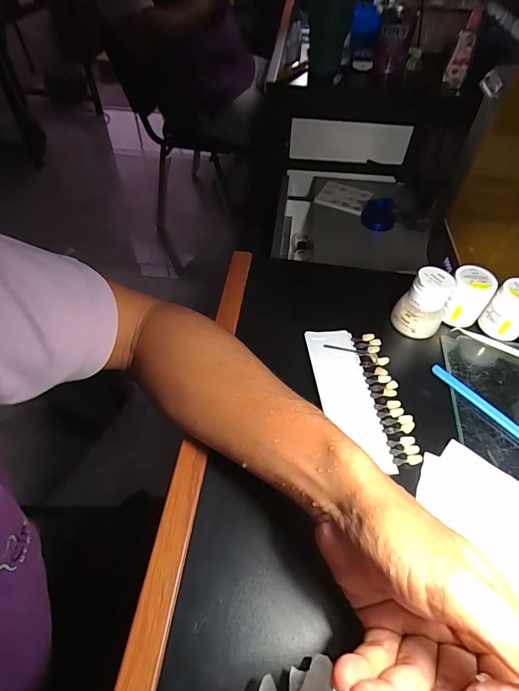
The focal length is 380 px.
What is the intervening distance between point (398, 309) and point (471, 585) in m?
0.28

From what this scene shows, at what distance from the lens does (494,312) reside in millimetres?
395

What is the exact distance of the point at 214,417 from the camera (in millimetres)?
280

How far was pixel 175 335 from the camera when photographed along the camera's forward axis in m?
0.31

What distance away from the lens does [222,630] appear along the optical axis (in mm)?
252

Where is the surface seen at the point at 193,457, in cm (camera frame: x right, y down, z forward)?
(-5.5, 9.3, 31.8)

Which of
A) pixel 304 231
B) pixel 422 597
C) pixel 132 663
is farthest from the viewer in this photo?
pixel 304 231

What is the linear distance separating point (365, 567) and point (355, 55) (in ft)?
3.33

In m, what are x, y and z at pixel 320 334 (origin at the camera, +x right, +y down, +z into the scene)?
(0.064, -0.011, 0.400)

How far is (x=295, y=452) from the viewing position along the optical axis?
0.798ft

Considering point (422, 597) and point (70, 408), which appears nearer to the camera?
point (422, 597)

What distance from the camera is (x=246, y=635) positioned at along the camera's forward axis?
0.25m

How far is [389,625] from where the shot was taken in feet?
0.67

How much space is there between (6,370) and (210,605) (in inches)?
8.24

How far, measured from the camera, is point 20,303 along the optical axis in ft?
0.82

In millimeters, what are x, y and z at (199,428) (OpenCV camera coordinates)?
(-45, 62, 290)

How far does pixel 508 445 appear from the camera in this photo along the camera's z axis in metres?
0.33

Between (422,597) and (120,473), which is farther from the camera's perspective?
(120,473)

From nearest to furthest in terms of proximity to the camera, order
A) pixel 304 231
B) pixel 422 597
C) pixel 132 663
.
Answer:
pixel 422 597 → pixel 132 663 → pixel 304 231

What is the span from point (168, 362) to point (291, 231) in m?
0.83

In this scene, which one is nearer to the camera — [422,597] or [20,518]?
[422,597]

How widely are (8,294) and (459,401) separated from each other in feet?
1.24

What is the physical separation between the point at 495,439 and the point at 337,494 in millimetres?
201
